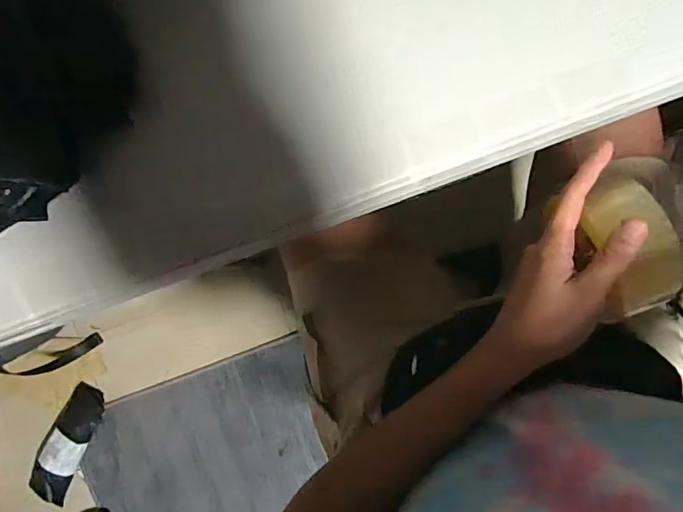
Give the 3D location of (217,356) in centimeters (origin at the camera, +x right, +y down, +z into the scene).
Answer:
(-30.8, 25.2, 118.5)

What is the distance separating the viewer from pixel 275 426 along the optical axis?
1.12 metres

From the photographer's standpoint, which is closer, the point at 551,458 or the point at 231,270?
the point at 551,458

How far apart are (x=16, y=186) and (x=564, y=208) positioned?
0.39 meters

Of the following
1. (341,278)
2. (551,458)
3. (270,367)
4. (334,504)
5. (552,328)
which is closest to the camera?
(551,458)

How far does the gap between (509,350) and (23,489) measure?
4.435 ft

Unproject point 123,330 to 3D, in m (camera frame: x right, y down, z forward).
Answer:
(-0.538, 0.189, 1.190)

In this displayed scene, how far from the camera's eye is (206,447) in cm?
116.1

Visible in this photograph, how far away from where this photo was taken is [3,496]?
47.32 inches

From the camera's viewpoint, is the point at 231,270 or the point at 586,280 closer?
the point at 586,280

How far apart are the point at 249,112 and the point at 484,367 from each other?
267 mm

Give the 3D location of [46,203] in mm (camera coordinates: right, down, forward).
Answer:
(-223, -38, 374)

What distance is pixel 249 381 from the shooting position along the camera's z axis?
3.677 ft

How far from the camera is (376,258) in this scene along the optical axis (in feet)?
1.93

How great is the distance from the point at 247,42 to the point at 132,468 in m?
1.14

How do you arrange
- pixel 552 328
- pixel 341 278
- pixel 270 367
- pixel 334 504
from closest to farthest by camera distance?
pixel 552 328 → pixel 334 504 → pixel 341 278 → pixel 270 367

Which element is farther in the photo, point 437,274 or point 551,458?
point 437,274

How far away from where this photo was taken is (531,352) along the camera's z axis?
342mm

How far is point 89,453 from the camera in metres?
1.15

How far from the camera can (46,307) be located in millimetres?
390

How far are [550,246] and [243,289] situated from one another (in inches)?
36.24

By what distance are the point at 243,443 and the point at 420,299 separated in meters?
0.76

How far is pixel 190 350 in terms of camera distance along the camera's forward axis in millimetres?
1187
